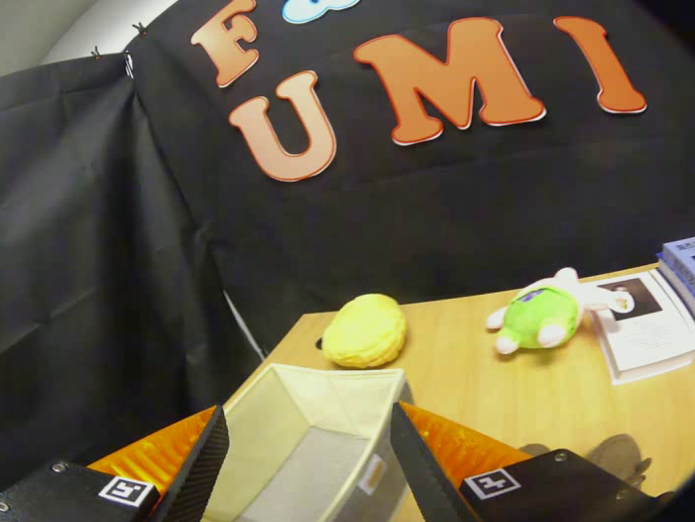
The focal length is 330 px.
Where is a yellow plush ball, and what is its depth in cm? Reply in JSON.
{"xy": [365, 329], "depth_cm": 54.3}
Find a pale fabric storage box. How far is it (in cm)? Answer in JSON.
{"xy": [309, 461], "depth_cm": 40.9}
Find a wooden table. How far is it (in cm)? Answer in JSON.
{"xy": [556, 401], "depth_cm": 30.6}
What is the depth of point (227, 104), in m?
0.802
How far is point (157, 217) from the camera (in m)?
0.923
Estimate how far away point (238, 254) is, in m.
1.056
